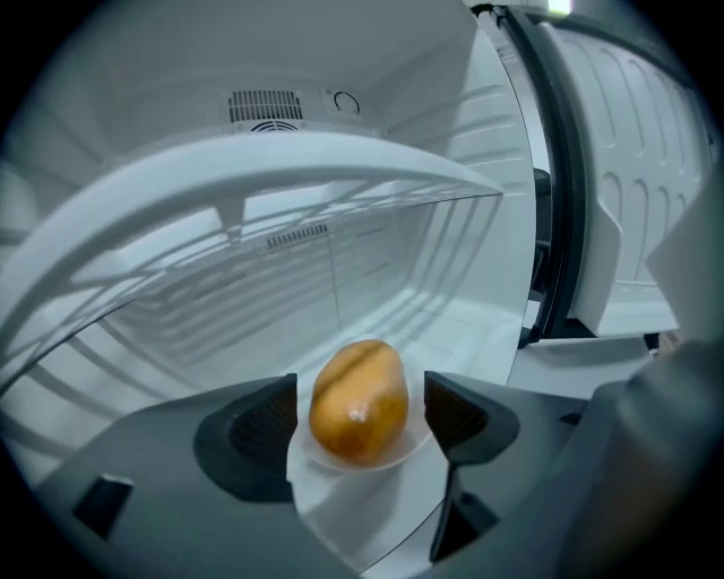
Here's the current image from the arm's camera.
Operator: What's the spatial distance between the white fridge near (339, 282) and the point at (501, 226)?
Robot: roughly 8.8 inches
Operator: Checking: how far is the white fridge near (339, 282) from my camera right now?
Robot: roughly 9.1 inches
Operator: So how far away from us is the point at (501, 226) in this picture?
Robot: roughly 6.7 inches
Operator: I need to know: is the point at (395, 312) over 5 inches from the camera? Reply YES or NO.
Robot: YES
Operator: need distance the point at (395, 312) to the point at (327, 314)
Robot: roughly 4.3 inches
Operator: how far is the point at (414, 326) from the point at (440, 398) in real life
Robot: roughly 6.7 inches
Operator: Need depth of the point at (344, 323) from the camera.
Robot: roughly 9.7 inches
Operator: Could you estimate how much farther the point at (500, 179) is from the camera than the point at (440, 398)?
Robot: roughly 3.1 inches
